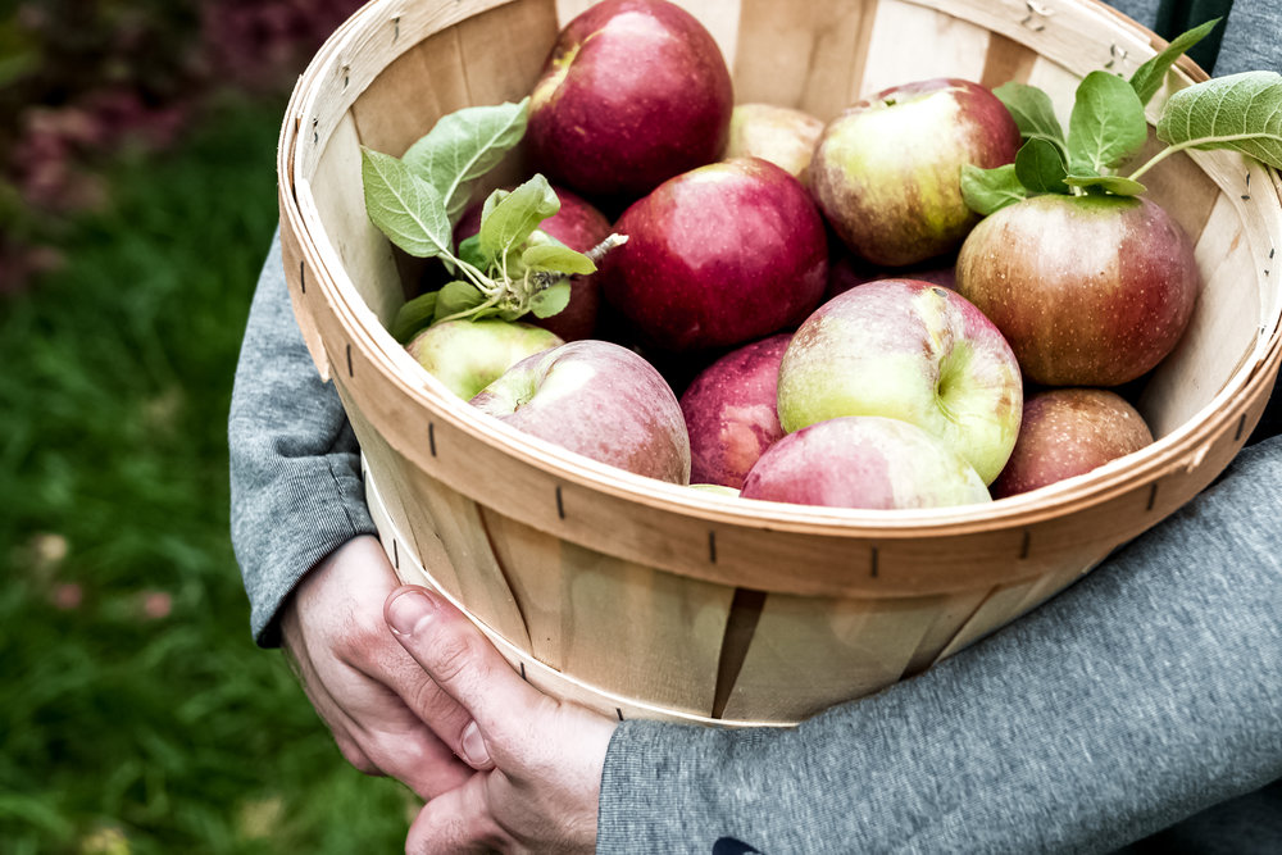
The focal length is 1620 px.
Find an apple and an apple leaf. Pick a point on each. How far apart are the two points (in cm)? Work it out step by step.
Apple: at (907, 369), depth ≈ 48.8 cm
Apple leaf: at (467, 149), depth ≈ 56.2 cm
Offset in the image plane ≈ 16.1 cm
Depth offset = 56.2 - 48.8 = 7.4 cm
Distance = sqrt(offset in the image plane^2 + depth offset^2) = sqrt(16.1^2 + 7.4^2) = 17.7 cm
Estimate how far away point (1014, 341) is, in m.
0.522
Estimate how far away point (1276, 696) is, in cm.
44.7
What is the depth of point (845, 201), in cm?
55.3
